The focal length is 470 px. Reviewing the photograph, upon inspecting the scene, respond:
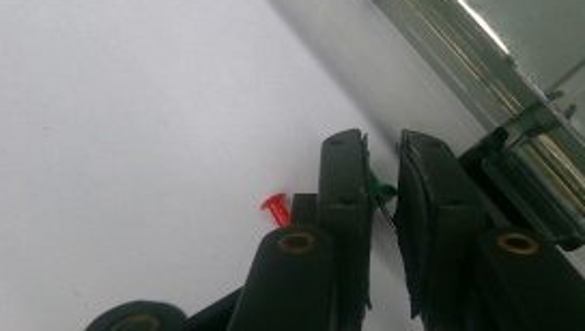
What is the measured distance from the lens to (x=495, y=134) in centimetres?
8.5

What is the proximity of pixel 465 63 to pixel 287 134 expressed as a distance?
53 millimetres

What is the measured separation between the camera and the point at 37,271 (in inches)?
5.20

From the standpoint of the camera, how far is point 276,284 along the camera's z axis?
0.202 ft

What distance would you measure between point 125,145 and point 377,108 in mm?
68

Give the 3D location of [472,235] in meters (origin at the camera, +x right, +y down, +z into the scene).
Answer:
(0.028, 0.011, 0.070)

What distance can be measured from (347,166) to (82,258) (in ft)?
0.276

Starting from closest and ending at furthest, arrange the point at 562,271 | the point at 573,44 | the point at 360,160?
the point at 562,271 < the point at 360,160 < the point at 573,44

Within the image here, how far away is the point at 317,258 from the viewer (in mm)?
66

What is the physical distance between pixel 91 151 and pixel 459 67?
98mm

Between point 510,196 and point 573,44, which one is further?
point 573,44

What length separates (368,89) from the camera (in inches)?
4.67

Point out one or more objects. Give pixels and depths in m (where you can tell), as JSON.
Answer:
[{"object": "green pushpin", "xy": [381, 190]}, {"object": "compartment box", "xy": [489, 63], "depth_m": 0.076}]

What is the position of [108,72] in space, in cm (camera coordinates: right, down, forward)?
(-4.9, -2.6, 13.2)

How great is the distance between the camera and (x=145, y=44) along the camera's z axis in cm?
13.1

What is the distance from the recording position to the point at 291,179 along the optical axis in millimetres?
121

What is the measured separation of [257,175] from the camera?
4.83 inches
